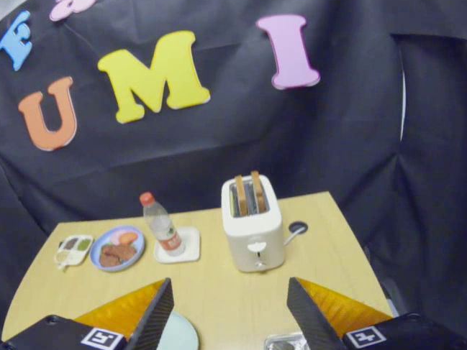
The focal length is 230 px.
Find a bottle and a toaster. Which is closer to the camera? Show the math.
Bottle: at (162, 226), depth ≈ 53.8 cm
Toaster: at (254, 229), depth ≈ 43.5 cm
Compare the depths: 43.5 < 53.8
Closer to the camera: toaster
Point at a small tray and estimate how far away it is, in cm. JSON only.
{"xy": [73, 251], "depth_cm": 63.0}
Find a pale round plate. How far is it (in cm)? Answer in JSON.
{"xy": [178, 344], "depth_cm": 35.4}
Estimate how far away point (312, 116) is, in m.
0.711
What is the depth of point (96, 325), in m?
0.074
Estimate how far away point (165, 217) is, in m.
0.538
